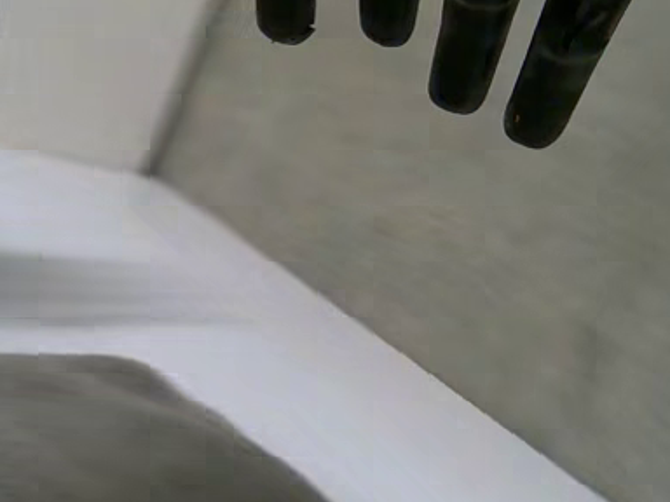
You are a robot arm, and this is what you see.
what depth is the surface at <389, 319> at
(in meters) The camera sees the surface at <389, 319> at a depth of 0.724 m.
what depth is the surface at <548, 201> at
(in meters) The camera sees the surface at <548, 201> at a depth of 0.647 m.
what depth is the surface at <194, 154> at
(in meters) The camera sees the surface at <194, 154> at a depth of 0.897 m.
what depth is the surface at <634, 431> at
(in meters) The camera sees the surface at <634, 431> at a depth of 0.594 m.
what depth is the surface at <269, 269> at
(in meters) The camera sees the surface at <269, 269> at a depth of 0.774 m.
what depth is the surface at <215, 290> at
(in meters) The camera sees the surface at <215, 290> at a depth of 0.617 m.
